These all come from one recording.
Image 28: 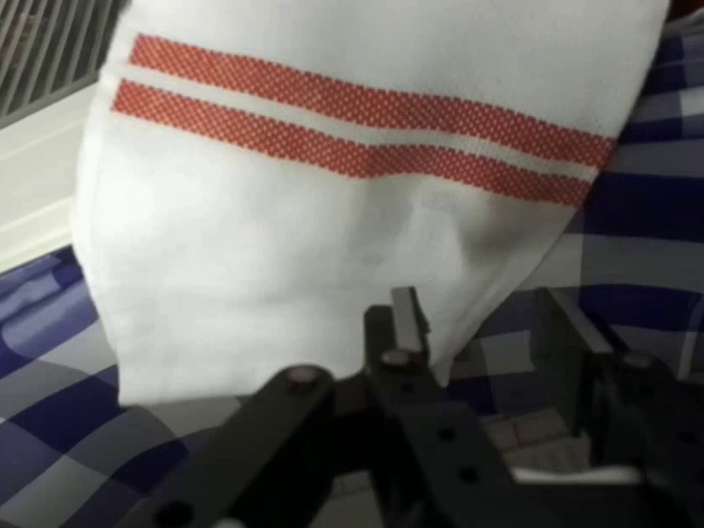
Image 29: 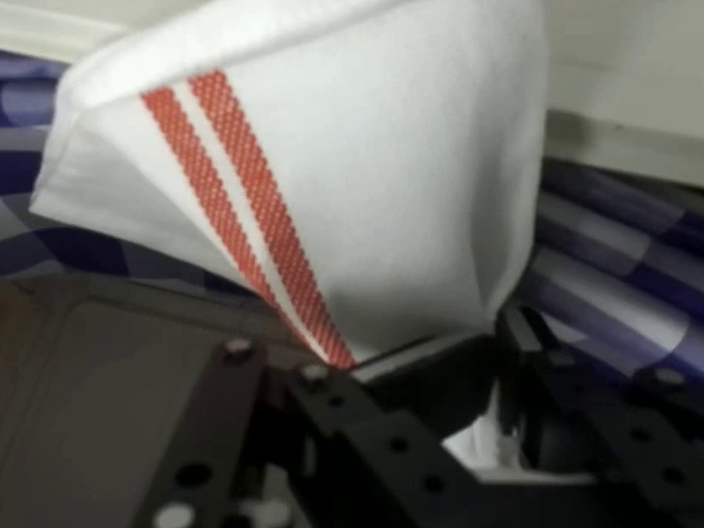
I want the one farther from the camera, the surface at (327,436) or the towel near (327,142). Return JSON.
{"result": "towel near (327,142)"}
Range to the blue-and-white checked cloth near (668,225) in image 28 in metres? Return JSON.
{"result_m": 0.199}
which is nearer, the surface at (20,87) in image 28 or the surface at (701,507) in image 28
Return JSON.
{"result": "surface at (701,507) in image 28"}
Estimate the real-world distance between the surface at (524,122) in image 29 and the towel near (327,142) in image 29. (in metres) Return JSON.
{"result_m": 0.047}
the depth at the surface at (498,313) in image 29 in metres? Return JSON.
{"result_m": 0.165}
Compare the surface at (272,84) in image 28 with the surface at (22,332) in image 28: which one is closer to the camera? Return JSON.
{"result": "surface at (272,84) in image 28"}
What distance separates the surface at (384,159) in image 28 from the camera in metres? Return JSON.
{"result_m": 0.185}
